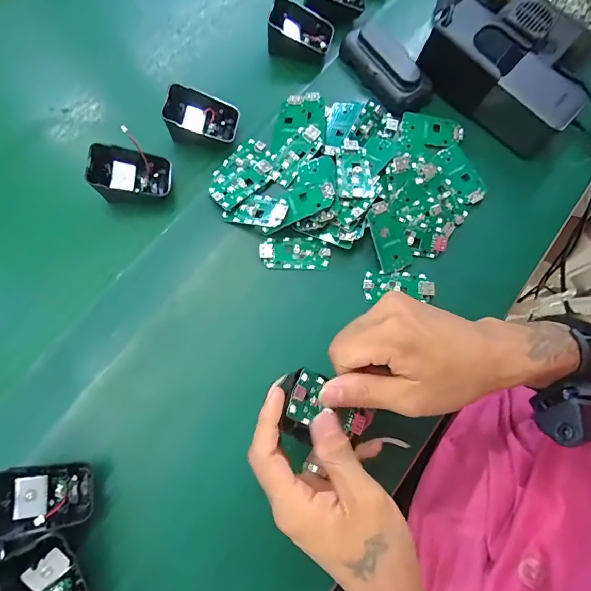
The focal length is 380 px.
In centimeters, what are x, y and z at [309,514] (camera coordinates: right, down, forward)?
(0.8, 12.5, 21.4)

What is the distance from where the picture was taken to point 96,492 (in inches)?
11.19

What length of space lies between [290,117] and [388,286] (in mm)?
196

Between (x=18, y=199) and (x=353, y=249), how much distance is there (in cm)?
83.0

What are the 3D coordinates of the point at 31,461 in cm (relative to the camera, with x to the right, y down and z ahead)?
(-18.9, 11.9, 26.7)

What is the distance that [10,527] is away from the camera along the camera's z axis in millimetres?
255

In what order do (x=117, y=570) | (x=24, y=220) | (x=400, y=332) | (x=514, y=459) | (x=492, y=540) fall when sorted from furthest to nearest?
1. (x=24, y=220)
2. (x=514, y=459)
3. (x=492, y=540)
4. (x=117, y=570)
5. (x=400, y=332)

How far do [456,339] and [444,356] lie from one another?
1.8 cm

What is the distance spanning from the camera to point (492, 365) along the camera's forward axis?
244 mm

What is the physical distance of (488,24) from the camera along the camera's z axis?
385 millimetres

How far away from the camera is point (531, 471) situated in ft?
1.161

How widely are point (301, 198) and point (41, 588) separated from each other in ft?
1.161

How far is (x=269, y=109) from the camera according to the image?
453mm

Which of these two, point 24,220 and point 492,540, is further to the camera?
point 24,220

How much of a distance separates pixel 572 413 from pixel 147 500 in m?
0.328

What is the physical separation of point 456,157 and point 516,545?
36.6 centimetres

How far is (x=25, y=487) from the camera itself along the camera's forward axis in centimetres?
26.7

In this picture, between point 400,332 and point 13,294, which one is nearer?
point 400,332

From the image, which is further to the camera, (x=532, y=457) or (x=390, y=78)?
(x=390, y=78)

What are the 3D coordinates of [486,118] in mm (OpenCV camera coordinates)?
(199, -184, 409)

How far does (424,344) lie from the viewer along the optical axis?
23.1cm

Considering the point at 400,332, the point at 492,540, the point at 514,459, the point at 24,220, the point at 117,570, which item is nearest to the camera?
the point at 400,332

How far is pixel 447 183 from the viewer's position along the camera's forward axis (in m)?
0.383
